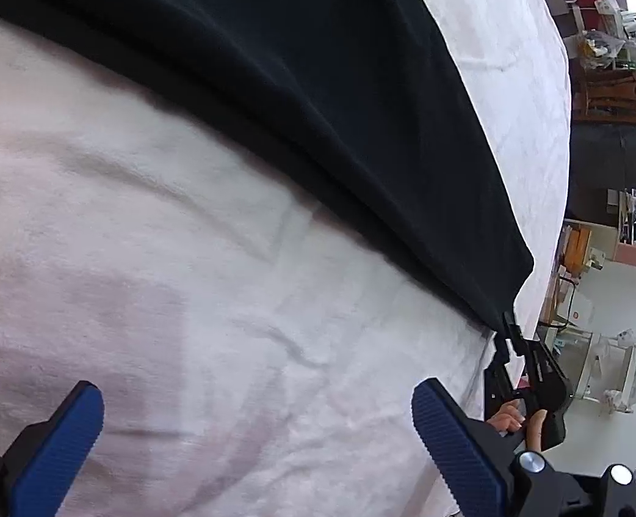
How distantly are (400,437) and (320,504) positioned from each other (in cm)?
10.6

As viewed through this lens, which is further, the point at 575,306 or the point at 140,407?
the point at 575,306

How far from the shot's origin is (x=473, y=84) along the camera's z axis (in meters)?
0.348

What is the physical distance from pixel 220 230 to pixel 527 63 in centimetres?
69.5

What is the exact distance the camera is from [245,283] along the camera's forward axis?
0.531ft

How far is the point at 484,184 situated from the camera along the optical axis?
1.211ft

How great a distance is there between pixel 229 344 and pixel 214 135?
3.53 inches

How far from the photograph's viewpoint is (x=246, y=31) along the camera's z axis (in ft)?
0.456

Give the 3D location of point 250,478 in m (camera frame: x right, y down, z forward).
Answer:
(-0.034, 0.123, 0.181)

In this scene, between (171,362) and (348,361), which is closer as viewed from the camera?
(171,362)

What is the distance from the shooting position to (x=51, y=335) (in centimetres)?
10.0

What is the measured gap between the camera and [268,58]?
0.487ft

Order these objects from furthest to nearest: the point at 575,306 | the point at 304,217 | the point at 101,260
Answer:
the point at 575,306
the point at 304,217
the point at 101,260

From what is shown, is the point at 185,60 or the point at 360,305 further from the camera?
the point at 360,305

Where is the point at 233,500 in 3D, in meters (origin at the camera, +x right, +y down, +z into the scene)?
(-0.043, 0.135, 0.173)

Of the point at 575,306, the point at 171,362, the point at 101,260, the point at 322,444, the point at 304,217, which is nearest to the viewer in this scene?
the point at 101,260

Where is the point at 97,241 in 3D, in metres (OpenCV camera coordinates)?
(-0.073, -0.007, 0.110)

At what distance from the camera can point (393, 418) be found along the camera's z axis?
29.4cm

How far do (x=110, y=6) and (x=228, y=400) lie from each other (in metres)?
0.172

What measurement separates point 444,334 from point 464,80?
0.827 feet

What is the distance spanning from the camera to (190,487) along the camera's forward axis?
0.150 m

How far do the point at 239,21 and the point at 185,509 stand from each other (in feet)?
0.764

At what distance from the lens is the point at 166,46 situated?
112 mm
